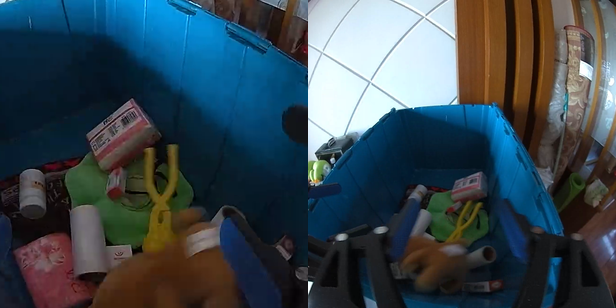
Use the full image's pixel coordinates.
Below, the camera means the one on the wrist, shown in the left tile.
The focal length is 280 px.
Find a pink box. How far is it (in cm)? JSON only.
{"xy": [123, 133], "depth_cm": 46.9}
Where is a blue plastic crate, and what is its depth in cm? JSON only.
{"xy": [205, 67], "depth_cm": 35.0}
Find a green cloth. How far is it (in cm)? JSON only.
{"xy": [128, 199], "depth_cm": 42.9}
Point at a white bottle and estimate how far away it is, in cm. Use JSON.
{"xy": [33, 190], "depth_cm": 44.3}
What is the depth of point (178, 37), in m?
0.38
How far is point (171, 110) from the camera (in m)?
0.46
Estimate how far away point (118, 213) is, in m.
0.41
